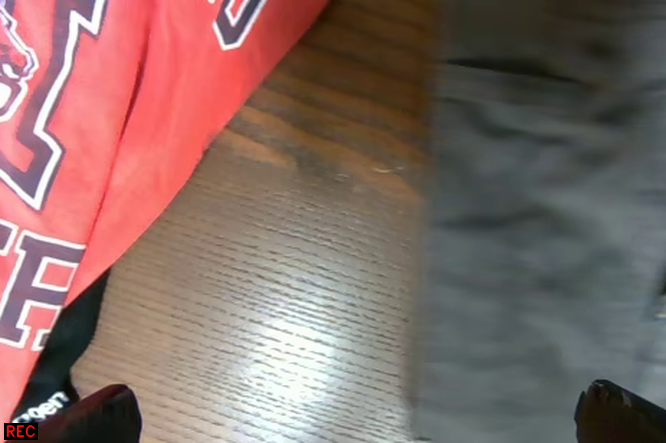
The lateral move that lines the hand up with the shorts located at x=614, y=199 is one hundred ten millimetres right.
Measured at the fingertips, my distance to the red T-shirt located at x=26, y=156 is one hundred seventy-six millimetres.
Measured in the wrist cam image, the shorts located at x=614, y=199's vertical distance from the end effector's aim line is two millimetres up.
